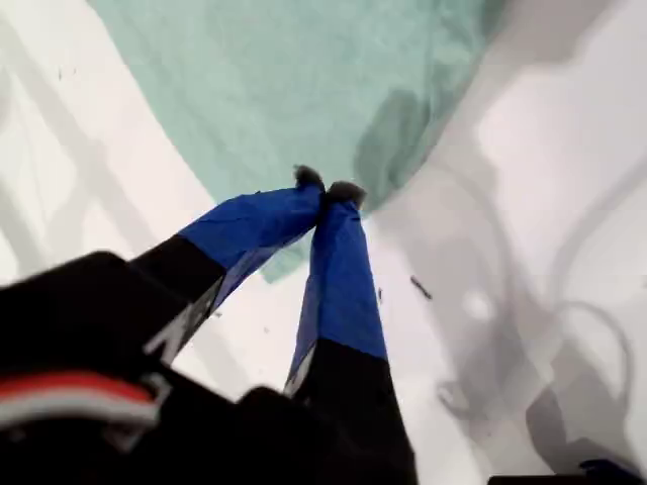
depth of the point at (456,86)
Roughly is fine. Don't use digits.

Twenty-seven centimetres

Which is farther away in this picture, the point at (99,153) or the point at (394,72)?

The point at (99,153)

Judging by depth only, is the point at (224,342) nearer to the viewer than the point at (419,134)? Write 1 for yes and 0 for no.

0

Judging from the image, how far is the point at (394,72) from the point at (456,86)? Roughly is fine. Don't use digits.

Four centimetres

